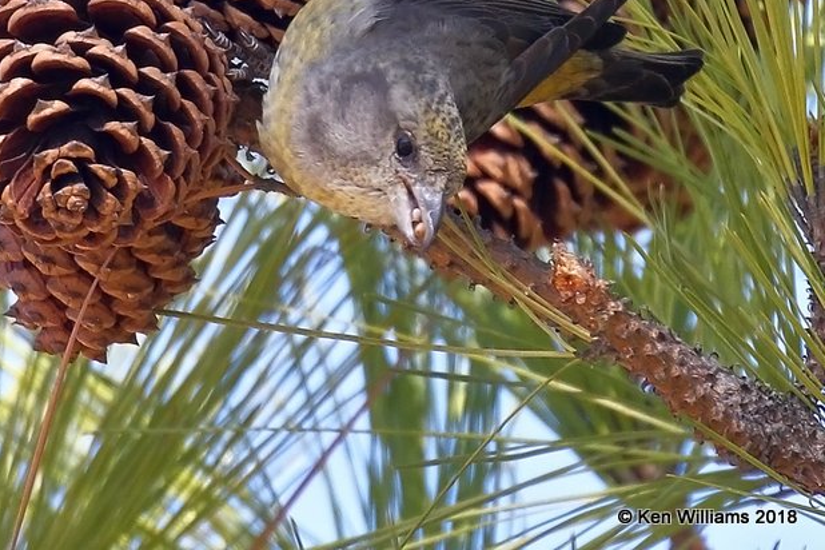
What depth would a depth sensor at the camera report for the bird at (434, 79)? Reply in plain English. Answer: 553 mm, roughly.
